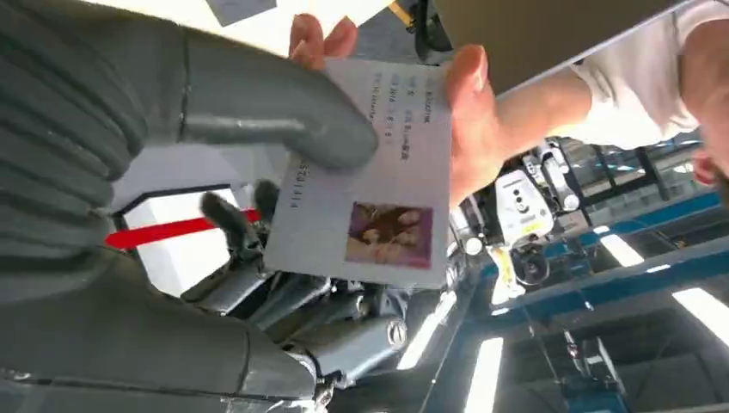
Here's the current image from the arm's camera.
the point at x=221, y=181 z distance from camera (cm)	271.0
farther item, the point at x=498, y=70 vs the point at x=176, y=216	point at x=176, y=216
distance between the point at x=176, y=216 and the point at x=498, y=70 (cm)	262.0
